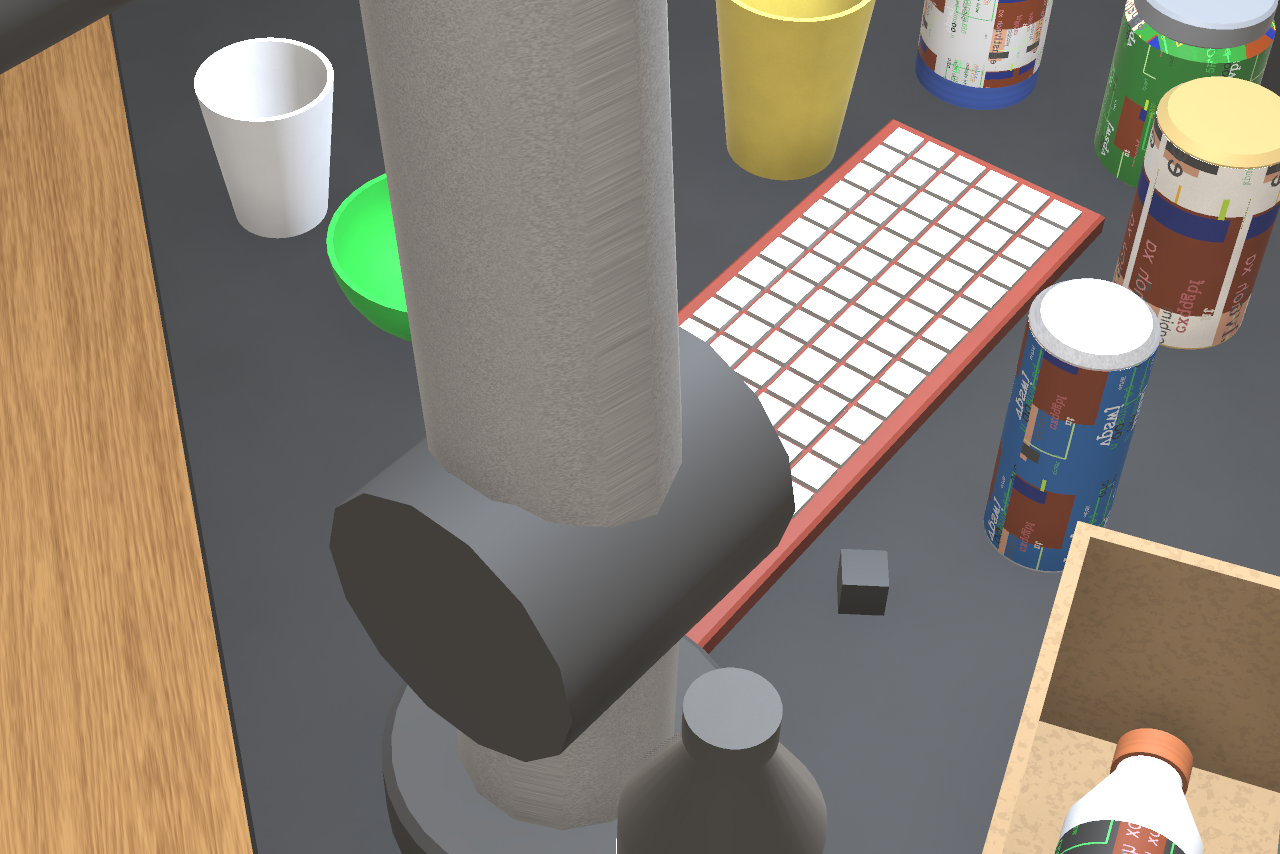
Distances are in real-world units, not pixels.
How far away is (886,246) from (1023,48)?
6.47 inches

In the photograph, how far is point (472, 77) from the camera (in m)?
0.528

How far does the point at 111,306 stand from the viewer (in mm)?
2372

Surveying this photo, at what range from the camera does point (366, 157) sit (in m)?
1.089

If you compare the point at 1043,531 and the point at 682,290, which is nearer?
the point at 1043,531

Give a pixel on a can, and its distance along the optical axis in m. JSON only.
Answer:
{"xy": [1069, 418], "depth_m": 0.826}

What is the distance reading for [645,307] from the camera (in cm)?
59.8

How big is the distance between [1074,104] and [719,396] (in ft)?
1.736

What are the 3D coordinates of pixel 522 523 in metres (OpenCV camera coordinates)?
(-0.037, 0.030, 0.636)

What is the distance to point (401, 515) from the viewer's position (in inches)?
25.37

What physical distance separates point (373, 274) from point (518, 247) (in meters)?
0.455

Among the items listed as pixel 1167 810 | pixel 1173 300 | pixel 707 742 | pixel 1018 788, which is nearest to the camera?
pixel 707 742

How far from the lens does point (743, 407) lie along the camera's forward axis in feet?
2.245

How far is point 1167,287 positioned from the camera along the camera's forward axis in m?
0.972

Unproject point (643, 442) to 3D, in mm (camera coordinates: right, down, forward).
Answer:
(1, 5, 633)

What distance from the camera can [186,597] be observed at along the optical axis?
2.078 m

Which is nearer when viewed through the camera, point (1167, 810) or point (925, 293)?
point (1167, 810)

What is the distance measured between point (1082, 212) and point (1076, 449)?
24.8cm
